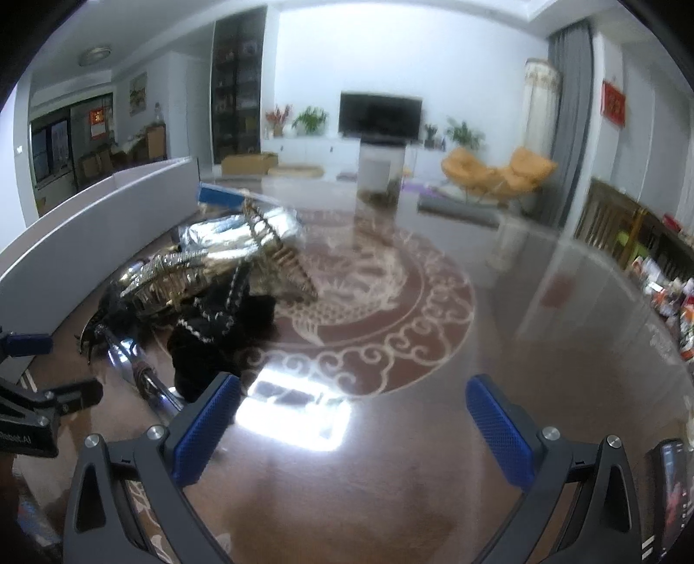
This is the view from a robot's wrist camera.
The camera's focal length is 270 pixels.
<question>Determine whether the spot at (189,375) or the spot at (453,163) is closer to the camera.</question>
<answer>Going with the spot at (189,375).</answer>
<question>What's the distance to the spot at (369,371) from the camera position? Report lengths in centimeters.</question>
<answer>17 centimetres, roughly.</answer>
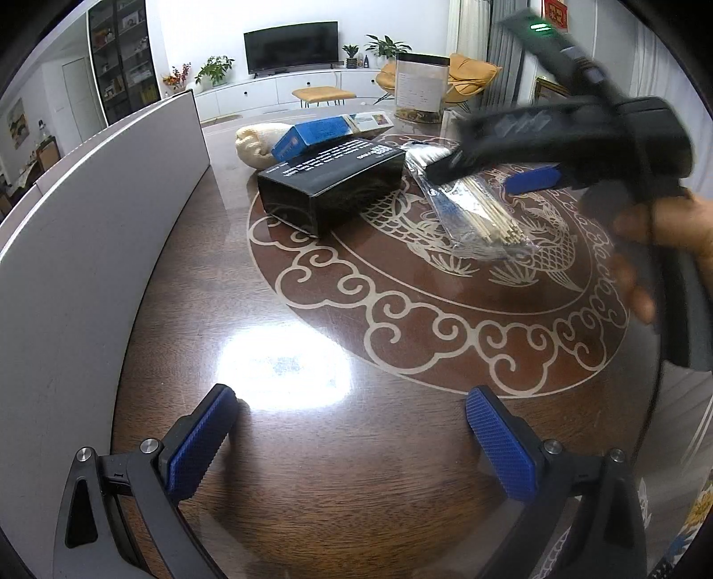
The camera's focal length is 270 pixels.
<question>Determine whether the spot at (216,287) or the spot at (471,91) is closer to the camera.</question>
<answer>Going with the spot at (216,287).</answer>
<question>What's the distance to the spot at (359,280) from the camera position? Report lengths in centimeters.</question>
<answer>15 centimetres, roughly.</answer>
